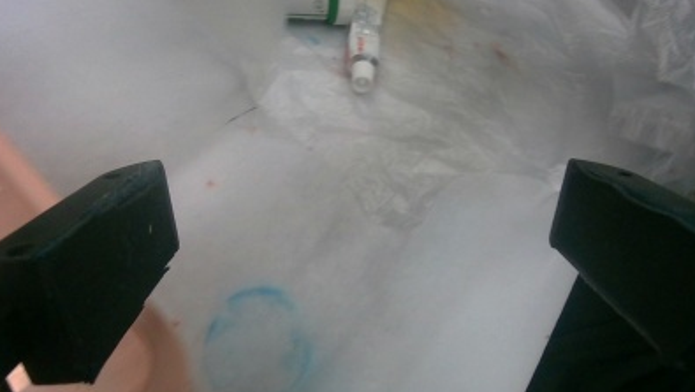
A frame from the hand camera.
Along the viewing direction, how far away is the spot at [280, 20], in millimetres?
around 280 mm
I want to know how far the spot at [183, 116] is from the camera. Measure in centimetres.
around 22.1 cm
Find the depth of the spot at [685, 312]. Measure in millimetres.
around 62 mm
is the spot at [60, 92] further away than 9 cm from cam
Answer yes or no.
yes
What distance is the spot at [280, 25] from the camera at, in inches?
around 10.9 in
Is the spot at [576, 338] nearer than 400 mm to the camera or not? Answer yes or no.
yes
